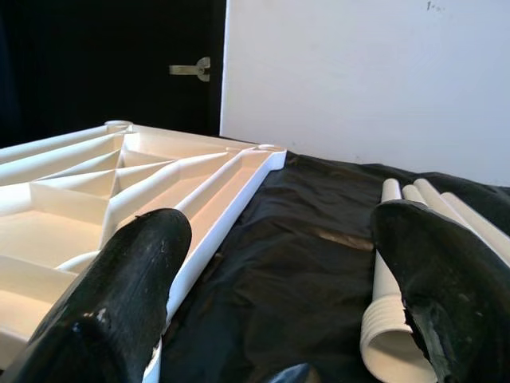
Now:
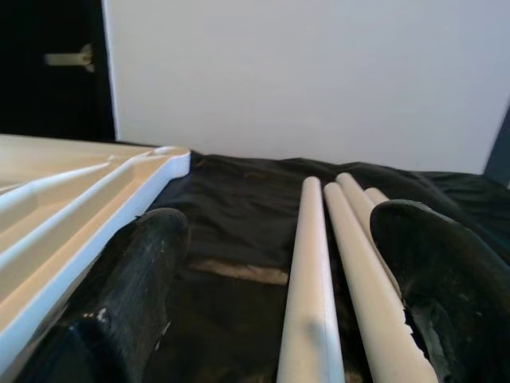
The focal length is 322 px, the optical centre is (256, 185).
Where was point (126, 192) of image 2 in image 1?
[241, 175]
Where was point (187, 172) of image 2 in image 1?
[283, 166]
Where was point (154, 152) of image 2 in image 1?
[258, 147]
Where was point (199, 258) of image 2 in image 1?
[304, 226]
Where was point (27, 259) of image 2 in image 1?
[193, 208]
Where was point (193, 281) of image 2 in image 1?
[302, 238]
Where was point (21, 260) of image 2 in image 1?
[189, 208]
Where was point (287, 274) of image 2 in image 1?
[373, 245]
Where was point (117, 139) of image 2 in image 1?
[221, 136]
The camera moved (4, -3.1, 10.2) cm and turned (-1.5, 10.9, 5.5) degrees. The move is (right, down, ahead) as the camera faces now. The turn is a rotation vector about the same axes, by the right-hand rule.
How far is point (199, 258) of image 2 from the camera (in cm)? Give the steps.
Match in image 1: (304, 226)
Lens distortion: small
Without the rotation = (304, 226) rotated by (1.5, -10.9, -5.5) degrees = (246, 215)
Disparity in x = 246 − 199 = 47 px
Pixels from centre = 246 − 256 = -10 px
Depth = (focal length × move right − pixels from centre × move ahead) / disparity = (322 × 4 − (-10) × 10.2) / 47 = (1288 − (-102)) / 47 = 1390 / 47 = 29.6 cm
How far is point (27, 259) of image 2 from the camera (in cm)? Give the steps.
Match in image 1: (193, 208)
Lens distortion: small
Without the rotation = (193, 208) rotated by (1.5, -10.9, -5.5) degrees = (129, 210)
Disparity in x = 129 − 27 = 102 px
Pixels from centre = 129 − 256 = -127 px
Depth = (focal length × move right − pixels from centre × move ahead) / disparity = (322 × 4 − (-127) × 10.2) / 102 = (1288 − (-1295.4)) / 102 = 2583.4 / 102 = 25.3 cm
